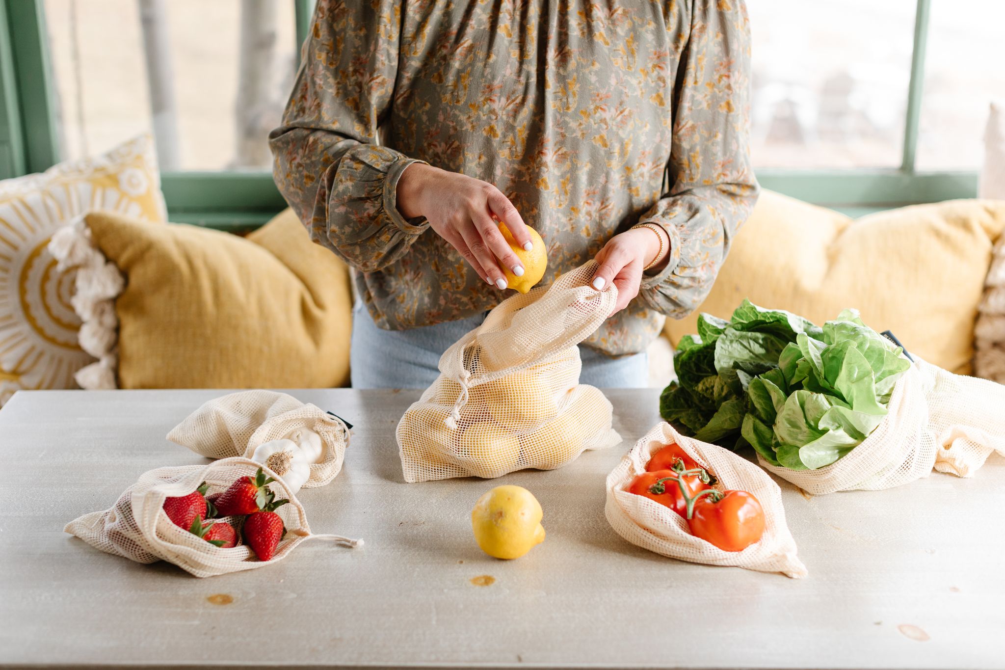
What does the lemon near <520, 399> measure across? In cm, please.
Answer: My estimate is 5.7 cm.
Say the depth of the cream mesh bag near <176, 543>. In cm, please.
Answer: That's 112.3 cm.
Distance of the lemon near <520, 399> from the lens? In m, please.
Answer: 1.288 m, roughly.
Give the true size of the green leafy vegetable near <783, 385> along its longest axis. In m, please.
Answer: 0.248 m.
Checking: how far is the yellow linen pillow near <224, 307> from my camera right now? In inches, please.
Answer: Roughly 82.9 in from the viewpoint.
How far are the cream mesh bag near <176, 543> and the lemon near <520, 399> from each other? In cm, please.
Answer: I'd say 37.8 cm.
